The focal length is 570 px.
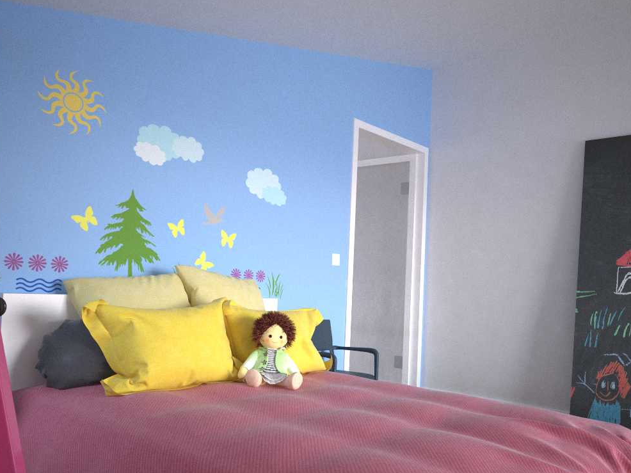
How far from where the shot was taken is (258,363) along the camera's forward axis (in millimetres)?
2391

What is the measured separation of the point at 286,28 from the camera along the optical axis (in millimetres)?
3279

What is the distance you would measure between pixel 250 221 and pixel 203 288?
76cm

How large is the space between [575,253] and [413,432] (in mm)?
2890

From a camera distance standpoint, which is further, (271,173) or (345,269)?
(345,269)

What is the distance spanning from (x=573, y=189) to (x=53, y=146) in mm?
3411

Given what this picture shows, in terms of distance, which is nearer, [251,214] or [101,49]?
[101,49]

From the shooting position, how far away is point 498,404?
7.10 feet

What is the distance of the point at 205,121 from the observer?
3.18 metres

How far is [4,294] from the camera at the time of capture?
2.30 meters

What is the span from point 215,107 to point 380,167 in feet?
7.28

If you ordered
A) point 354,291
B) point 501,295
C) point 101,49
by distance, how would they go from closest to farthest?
point 101,49
point 501,295
point 354,291

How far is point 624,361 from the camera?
11.8 feet

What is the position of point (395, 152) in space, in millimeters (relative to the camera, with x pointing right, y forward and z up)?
(731, 5198, 767)

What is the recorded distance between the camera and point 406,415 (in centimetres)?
191

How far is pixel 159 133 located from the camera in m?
2.96

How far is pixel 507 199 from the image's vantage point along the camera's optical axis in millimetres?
4435

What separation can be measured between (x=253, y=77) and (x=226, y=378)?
1906mm

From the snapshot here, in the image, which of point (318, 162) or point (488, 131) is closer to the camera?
point (318, 162)

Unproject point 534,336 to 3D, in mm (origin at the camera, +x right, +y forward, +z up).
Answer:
(1634, 4181, -749)

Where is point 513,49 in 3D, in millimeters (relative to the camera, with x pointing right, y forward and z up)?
(1561, 4535, 1470)

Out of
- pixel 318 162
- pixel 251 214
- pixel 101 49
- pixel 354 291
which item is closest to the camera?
pixel 101 49

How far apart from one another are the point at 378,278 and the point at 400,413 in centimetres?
312
